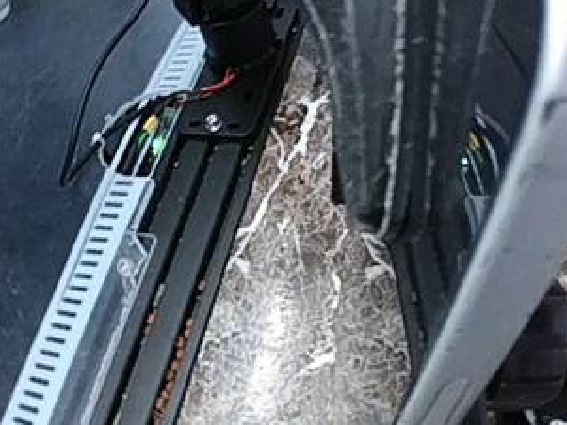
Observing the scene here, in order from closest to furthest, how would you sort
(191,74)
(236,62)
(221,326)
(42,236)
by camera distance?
(221,326) → (42,236) → (236,62) → (191,74)

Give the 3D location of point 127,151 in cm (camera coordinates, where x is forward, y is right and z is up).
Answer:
(53.8, -13.3, 5.1)

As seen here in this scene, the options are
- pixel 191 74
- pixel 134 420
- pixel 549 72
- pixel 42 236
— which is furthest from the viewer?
pixel 191 74

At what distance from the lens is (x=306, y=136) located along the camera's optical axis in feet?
1.670

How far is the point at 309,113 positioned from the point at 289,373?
8.67 inches

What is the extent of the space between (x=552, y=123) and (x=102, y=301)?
44.4 cm

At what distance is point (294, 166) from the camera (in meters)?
0.494

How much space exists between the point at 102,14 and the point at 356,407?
0.509 meters

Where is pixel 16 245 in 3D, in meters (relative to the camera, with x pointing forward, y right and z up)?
(0.501, -0.220, -0.029)

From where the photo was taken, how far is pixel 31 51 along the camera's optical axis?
25.94 inches

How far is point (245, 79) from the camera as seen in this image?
0.548 metres

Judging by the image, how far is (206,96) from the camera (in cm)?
54.9

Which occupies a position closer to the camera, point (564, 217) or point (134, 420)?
point (564, 217)

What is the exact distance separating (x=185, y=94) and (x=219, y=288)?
195 mm

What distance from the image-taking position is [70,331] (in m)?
0.445

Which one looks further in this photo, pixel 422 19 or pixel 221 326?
pixel 221 326

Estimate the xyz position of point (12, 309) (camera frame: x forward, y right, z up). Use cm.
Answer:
(46.6, -20.8, -7.7)

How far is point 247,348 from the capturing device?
41.5 cm

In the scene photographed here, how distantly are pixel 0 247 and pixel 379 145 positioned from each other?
1.582 feet

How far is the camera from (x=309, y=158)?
0.494 m

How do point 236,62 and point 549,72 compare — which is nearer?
point 549,72

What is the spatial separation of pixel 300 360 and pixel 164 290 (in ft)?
0.377

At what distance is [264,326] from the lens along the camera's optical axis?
422 mm
